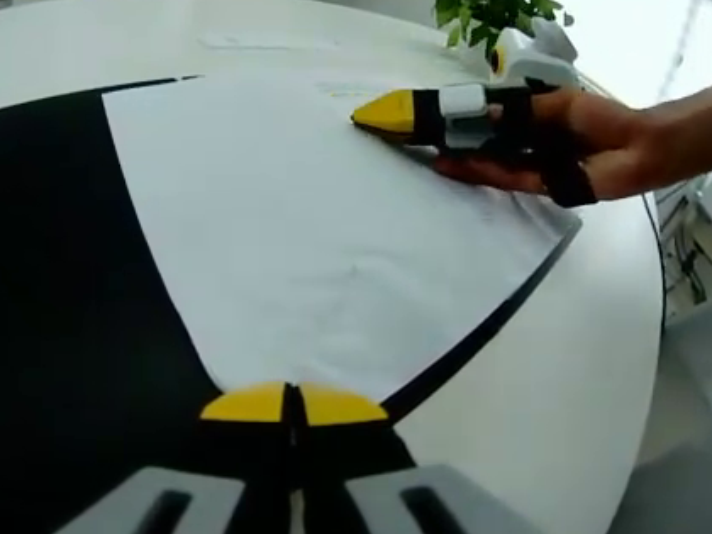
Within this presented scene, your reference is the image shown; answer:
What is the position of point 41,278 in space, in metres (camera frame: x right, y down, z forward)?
(-0.135, 0.011, 0.112)

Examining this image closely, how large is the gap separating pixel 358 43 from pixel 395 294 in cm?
58.3

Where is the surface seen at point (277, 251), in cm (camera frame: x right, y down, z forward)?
(-3.8, -0.7, 16.9)

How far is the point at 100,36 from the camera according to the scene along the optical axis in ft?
1.010

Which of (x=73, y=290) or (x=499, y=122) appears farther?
(x=499, y=122)

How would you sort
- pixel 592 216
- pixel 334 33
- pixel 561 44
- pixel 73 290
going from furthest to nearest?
pixel 334 33, pixel 592 216, pixel 561 44, pixel 73 290

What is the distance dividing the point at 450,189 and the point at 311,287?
0.485 ft

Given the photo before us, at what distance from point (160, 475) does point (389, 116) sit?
24.0 cm

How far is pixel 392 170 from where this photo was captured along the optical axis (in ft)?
0.816

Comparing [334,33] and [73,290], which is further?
[334,33]

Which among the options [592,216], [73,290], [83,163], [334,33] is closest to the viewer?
[73,290]

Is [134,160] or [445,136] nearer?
[134,160]

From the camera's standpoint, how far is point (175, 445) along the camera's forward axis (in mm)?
100

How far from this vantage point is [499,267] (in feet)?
0.696

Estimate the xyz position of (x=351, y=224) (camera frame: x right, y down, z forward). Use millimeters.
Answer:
(-2, -23, 198)

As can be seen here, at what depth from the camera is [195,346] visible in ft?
0.410

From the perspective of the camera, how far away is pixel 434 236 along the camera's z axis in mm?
212

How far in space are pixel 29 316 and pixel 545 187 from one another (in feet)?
1.005

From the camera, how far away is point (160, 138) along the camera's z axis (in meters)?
0.199

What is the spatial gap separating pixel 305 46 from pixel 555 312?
1.565ft

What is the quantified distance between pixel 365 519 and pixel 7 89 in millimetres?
405

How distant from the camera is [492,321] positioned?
0.194 meters

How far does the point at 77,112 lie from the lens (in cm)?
19.0
